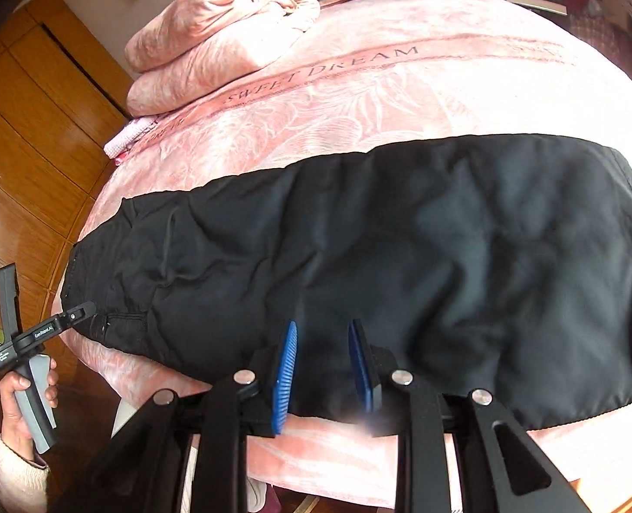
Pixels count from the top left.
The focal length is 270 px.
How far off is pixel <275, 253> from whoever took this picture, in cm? The range from the camera to pixel <275, 253> is 20.0 cm.
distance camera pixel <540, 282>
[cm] The z-distance from the camera to pixel <540, 282> is 10.0 cm.
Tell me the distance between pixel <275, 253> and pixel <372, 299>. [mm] The distance separating pixel <275, 253> and pixel <372, 299> is roughly 87 mm.
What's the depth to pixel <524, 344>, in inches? In camera coordinates, pixel <524, 344> has a depth of 3.6 in.
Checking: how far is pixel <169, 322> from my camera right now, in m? The estimated depth of pixel <169, 322> from the camera is 0.200 m.
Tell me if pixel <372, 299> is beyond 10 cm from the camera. yes
